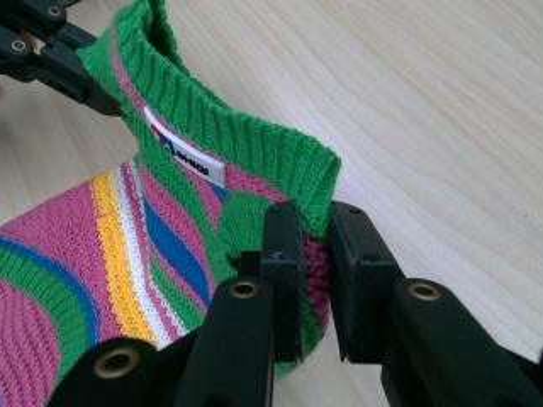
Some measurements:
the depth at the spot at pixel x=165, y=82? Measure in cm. 14.0
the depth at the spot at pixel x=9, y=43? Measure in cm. 15.5
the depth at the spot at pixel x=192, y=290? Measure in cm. 19.5
